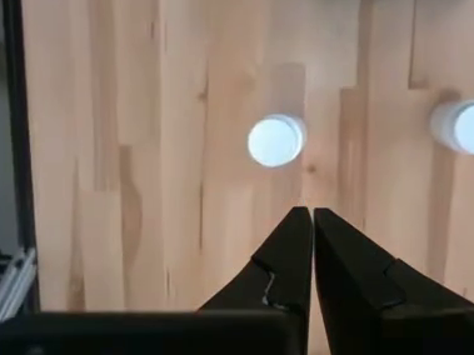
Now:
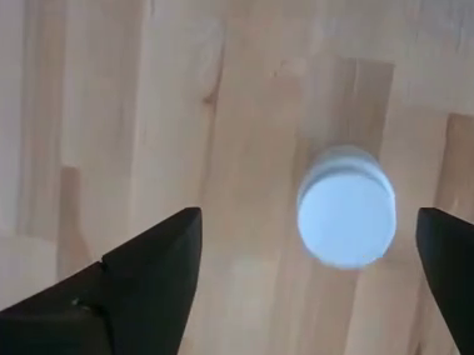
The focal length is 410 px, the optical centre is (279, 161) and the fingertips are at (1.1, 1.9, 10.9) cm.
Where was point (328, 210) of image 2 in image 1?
[264, 140]
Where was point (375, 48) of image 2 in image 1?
[293, 56]
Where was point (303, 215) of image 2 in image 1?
[252, 144]
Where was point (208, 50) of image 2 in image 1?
[199, 67]
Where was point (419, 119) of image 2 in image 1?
[324, 93]
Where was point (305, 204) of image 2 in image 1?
[252, 138]
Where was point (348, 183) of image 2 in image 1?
[272, 125]
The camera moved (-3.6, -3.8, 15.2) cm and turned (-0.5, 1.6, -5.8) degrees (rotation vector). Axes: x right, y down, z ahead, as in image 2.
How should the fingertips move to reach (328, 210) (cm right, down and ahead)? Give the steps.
Same point in image 1: (264, 140)
Lens distortion: small
With the camera's turn undone = (264, 140) rotated by (0.5, -1.6, 5.8) degrees = (255, 134)
Disparity in y = 134 - 210 = -76 px
Pixels from centre = 134 - 161 = -27 px
Depth = (focal length × move down - pixels from centre × move ahead) / disparity = (410 × (-3.8) - (-27) × 15.2) / (-76) = (-1558 - (-410.4)) / (-76) = -1147.6 / (-76) = 15.1 cm
Right of the camera = (x - centre x) × depth / focal length = (328 - 279) × 15.1 / 410 = 1.8 cm
Down from the camera = (y - centre y) × depth / focal length = (210 - 161) × 15.1 / 410 = 1.8 cm
From the fingertips = (right, down, depth) - fingertips = (1.8, 1.8, 15.1) - (1.1, 1.9, 10.9) = (0.7, -0.1, 4.2) cm
Between the fingers? no
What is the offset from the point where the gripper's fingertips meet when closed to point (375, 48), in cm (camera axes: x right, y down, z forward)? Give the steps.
Same point in image 1: (293, 56)
Lens distortion: small
With the camera's turn undone = (293, 56) rotated by (0.5, -1.6, 5.8) degrees = (292, 54)
Disparity in x = 292 - 375 = -83 px
Pixels from centre = 292 - 279 = 13 px
Depth = (focal length × move right - pixels from centre × move ahead) / disparity = (410 × (-3.6) - 13 × 15.2) / (-83) = (-1476 - 197.6) / (-83) = -1673.6 / (-83) = 20.2 cm
Right of the camera = (x - centre x) × depth / focal length = (375 - 279) × 20.2 / 410 = 4.7 cm
Down from the camera = (y - centre y) × depth / focal length = (48 - 161) × 20.2 / 410 = -5.6 cm
From the fingertips = (right, down, depth) - fingertips = (4.7, -5.6, 20.2) - (1.1, 1.9, 10.9) = (3.6, -7.5, 9.3) cm
Between the fingers? no
